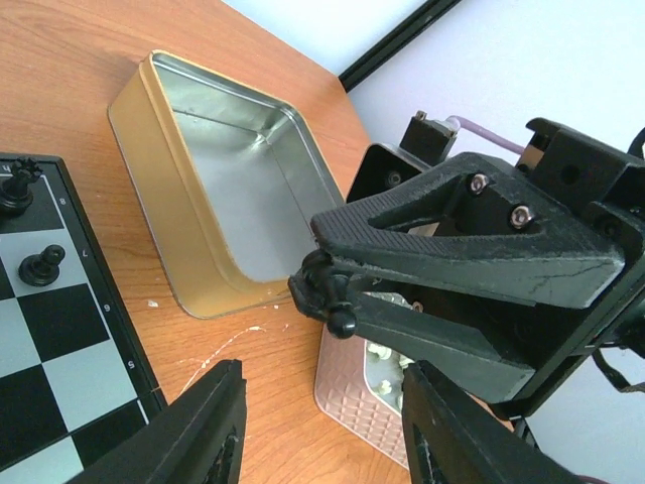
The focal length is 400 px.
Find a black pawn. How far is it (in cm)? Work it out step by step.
Location: (38, 271)
Edge pixels: (37, 254), (52, 282)
Size in the image = √((52 − 37)² + (282 − 254)²) = 32 px
Physical size ≈ 1.5 cm
Depth = focal length × physical size ÷ size in the image = 400 × 1.5 ÷ 32 = 18.8 cm
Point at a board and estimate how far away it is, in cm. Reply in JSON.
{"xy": [79, 387], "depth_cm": 17.4}
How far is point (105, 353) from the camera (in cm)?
19.0
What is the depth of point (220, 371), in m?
0.09
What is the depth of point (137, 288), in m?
0.24
